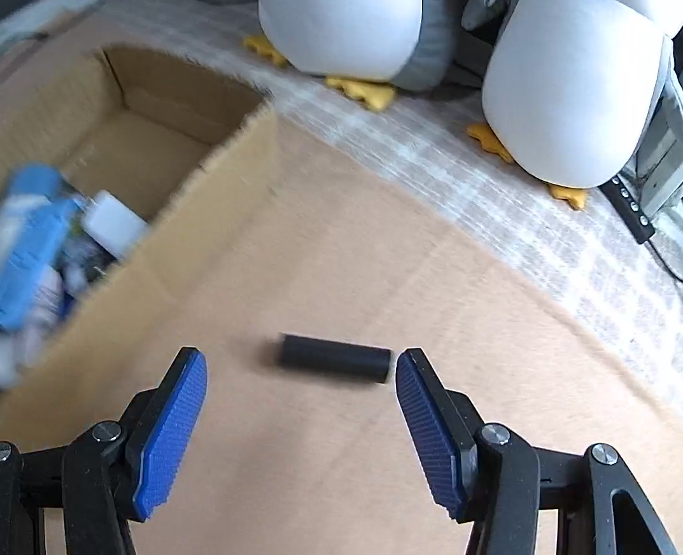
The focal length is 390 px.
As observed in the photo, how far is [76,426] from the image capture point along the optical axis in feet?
0.488

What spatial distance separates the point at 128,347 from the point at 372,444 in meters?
0.122

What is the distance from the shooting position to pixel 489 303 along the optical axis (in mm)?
210

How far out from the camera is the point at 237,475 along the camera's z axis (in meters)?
0.158

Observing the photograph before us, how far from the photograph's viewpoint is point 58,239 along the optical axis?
0.157 meters

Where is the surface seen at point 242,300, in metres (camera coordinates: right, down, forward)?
(-0.051, 0.012, 0.197)

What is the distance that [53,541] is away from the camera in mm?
123

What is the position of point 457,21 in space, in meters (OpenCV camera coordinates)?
(0.090, -0.183, 0.233)

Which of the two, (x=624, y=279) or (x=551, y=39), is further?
(x=624, y=279)

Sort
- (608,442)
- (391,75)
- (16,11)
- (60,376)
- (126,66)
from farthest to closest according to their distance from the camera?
(16,11), (391,75), (126,66), (608,442), (60,376)

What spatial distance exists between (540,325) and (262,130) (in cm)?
18.4

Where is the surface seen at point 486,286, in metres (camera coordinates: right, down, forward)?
(0.083, 0.006, 0.214)

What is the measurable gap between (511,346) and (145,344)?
192 mm

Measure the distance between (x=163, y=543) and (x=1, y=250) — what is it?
0.581ft

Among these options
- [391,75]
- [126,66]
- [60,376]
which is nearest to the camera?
[60,376]

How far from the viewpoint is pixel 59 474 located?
5.9 cm

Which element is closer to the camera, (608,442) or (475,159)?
(608,442)

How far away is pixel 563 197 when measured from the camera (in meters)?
0.254

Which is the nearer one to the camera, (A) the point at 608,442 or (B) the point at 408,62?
(A) the point at 608,442

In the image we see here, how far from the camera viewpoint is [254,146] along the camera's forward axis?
0.586 ft

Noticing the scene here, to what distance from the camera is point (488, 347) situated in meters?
0.198

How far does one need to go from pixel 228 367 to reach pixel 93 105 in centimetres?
22.2

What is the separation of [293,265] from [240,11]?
336 millimetres
